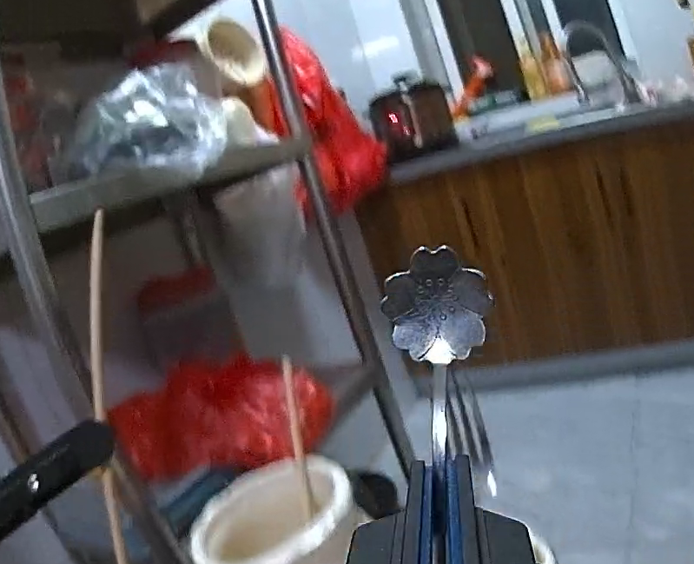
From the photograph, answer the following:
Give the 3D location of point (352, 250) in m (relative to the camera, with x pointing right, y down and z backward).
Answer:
(0.015, -0.099, -1.701)

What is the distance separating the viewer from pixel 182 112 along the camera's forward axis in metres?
0.65

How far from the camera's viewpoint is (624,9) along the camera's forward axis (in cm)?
159.8

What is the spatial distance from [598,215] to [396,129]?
69.2cm

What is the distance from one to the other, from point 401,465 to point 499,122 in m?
1.40

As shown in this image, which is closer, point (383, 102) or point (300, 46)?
point (300, 46)

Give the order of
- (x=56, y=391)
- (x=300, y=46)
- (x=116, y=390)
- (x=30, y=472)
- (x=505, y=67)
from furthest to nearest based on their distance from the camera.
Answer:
(x=505, y=67)
(x=300, y=46)
(x=116, y=390)
(x=56, y=391)
(x=30, y=472)

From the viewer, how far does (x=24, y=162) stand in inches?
24.52

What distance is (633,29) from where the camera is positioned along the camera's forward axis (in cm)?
160.3

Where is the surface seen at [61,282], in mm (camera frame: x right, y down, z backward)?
(-518, -13, -867)

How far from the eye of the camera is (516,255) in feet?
5.00

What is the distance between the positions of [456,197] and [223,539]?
56.24 inches

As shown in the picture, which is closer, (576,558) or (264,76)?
(576,558)

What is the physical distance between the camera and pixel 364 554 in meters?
0.09

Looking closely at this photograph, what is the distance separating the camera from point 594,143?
4.314 ft

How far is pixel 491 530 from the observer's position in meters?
0.09

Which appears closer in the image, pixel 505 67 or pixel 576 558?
pixel 576 558

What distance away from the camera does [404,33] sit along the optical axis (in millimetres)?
1906

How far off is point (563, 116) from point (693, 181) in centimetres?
65.1

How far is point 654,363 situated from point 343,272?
3.442ft

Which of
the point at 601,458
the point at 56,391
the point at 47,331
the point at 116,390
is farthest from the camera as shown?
the point at 601,458

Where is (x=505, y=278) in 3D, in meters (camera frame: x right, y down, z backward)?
(0.473, -0.015, -1.564)

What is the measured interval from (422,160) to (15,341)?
1.20 m
